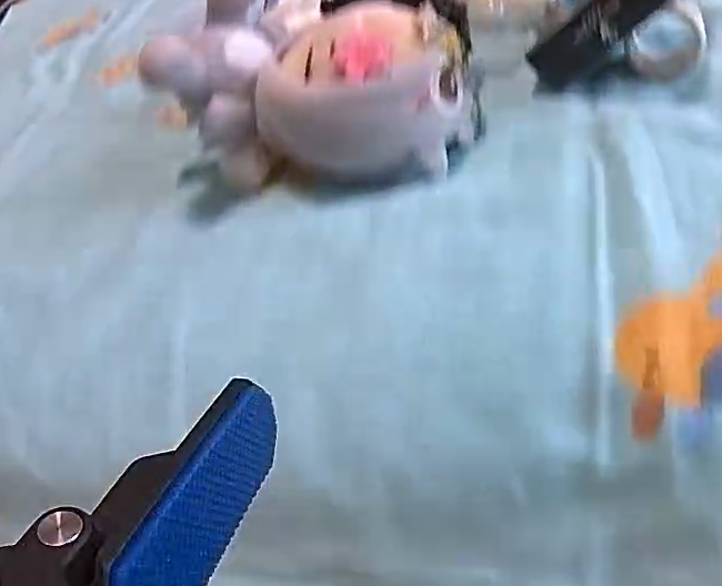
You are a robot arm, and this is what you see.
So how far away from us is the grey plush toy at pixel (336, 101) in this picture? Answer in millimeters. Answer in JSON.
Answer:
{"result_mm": 218}
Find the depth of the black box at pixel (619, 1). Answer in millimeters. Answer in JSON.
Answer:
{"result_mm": 215}
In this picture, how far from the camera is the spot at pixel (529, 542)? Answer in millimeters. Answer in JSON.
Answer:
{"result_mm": 157}
